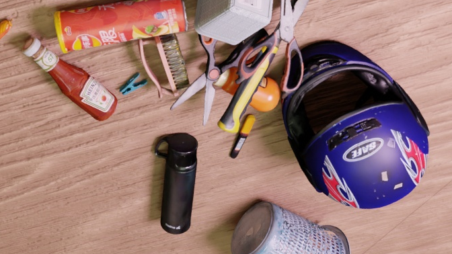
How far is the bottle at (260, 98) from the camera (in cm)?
116.5
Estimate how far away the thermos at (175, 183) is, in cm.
130.5
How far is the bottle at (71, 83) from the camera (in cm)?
110.3
